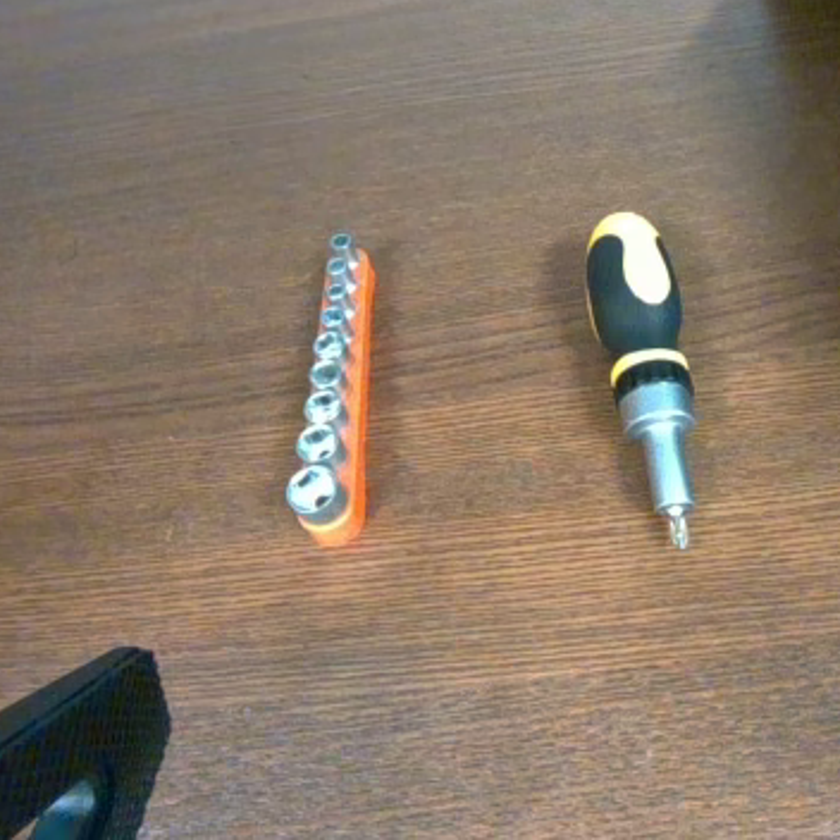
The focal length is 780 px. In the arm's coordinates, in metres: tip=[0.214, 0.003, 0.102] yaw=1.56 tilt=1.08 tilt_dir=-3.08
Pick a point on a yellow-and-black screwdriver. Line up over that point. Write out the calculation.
Yellow-and-black screwdriver: at (631, 278)
Where the gripper would land: (588, 822)
Gap right in the picture ≈ 0.020 m
Gap up in the picture ≈ 0.152 m
Picture right, in the arm's axes = (cos(yaw), sin(yaw)) = (cos(1.56), sin(1.56)) = (0.011, 1.000)
Picture up, in the arm's axes = (-sin(yaw), cos(yaw)) = (-1.000, 0.011)
Move = gap right · picture right + gap up · picture up = 0.020 · (0.011, 1.000) + 0.152 · (-1.000, 0.011) = (-0.152, 0.022) m
Target = tip + move = (0.214, 0.003) + (-0.152, 0.022) = (0.062, 0.025) m
Distance to move = √((-0.152)² + 0.022²) = 0.154 m
Already lined up (within 0.02 m)? 0.154 ≥ 0.02, so no
